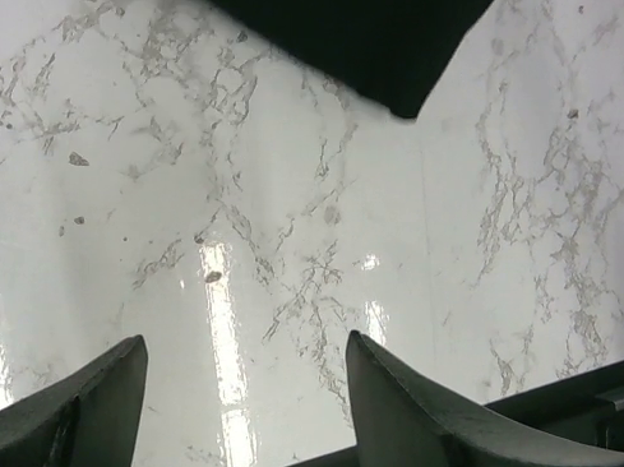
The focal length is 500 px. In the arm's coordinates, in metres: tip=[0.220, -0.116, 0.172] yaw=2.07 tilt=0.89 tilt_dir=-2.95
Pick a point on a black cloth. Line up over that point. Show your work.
Black cloth: at (386, 35)
Where the gripper would land: (152, 305)
Offset right in the picture ≈ 0.155 m
Offset up in the picture ≈ 0.178 m
Picture right, in the arm's axes = (cos(yaw), sin(yaw)) = (cos(2.07), sin(2.07)) = (-0.479, 0.878)
Picture up, in the arm's axes = (-sin(yaw), cos(yaw)) = (-0.878, -0.479)
Move = offset right · picture right + offset up · picture up = 0.155 · (-0.479, 0.878) + 0.178 · (-0.878, -0.479) = (-0.231, 0.051) m
New position = tip + move = (0.220, -0.116) + (-0.231, 0.051) = (-0.011, -0.065) m
Length of the move = √((-0.231)² + 0.051²) = 0.237 m
Lined up to begin with (within 0.02 m)? 0.237 ≥ 0.02, so no
